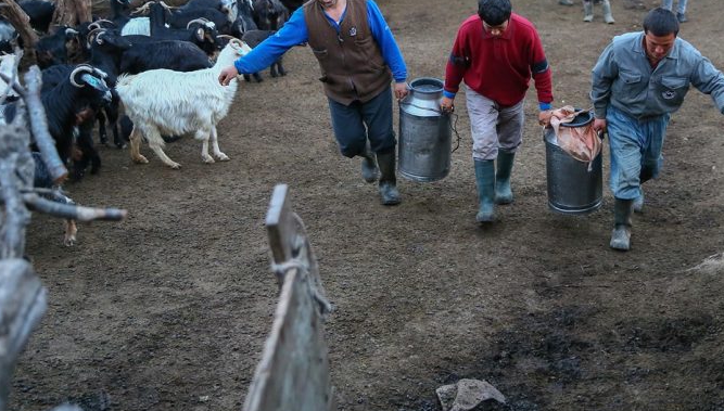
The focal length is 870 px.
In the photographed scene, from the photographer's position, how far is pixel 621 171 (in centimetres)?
552

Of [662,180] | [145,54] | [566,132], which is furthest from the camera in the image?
[145,54]

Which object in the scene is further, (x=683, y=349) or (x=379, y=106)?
(x=379, y=106)

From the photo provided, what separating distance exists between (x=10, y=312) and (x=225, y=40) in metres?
8.35

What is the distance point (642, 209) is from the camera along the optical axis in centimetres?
629

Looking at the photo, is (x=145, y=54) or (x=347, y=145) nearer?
(x=347, y=145)

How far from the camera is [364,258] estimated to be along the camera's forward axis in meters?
5.85

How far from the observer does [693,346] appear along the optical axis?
14.9ft

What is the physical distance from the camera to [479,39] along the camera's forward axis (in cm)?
560

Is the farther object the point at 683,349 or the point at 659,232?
the point at 659,232

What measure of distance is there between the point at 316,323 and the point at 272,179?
4.45m

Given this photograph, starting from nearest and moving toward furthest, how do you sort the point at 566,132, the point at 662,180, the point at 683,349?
the point at 683,349 < the point at 566,132 < the point at 662,180

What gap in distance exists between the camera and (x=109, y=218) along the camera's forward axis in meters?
2.34

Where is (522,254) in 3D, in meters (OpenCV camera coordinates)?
(1.06, 0.32, 5.75)

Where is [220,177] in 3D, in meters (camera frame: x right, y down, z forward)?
(-1.22, -0.24, 7.53)

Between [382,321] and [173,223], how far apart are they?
7.53 ft

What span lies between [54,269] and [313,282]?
3.67 meters

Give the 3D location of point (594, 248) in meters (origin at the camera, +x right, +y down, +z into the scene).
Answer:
(1.54, 0.29, 5.78)

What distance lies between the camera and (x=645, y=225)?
20.0ft

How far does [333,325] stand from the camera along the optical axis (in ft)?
16.6

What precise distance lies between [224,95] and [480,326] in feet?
12.6

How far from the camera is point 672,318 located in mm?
4815

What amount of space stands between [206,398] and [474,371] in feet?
4.61
